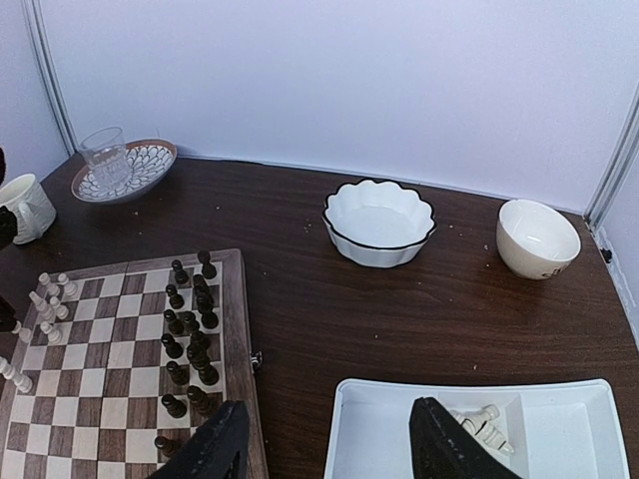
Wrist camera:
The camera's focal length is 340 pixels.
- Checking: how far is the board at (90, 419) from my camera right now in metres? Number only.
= 0.220
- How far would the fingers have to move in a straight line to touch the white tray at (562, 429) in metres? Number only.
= 0.300
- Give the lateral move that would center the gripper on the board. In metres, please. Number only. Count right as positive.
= -0.210
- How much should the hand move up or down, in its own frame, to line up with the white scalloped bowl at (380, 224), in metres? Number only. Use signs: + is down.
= 0.077
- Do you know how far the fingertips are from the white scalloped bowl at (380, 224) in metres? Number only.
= 0.371
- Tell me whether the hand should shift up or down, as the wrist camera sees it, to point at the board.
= down
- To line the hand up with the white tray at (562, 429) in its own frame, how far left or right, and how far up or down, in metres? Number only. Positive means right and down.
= (0.228, 0.178)
